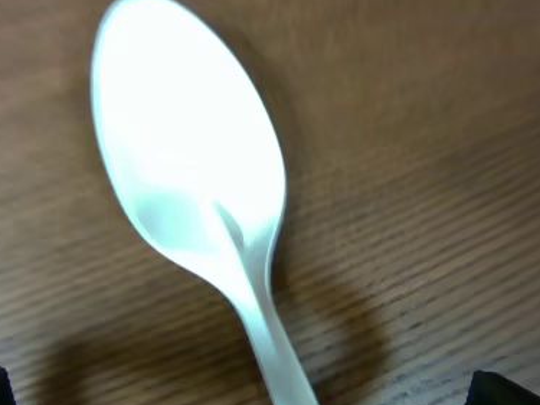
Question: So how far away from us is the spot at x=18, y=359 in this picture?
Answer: Approximately 3.9 in.

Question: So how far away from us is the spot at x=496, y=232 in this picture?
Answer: Approximately 5.0 in.

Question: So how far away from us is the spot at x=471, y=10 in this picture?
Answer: Approximately 5.3 in.

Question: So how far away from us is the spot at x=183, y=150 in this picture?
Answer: Approximately 4.0 in.

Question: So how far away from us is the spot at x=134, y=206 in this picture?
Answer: Approximately 3.9 in.

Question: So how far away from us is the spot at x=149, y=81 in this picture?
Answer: Approximately 3.9 in.

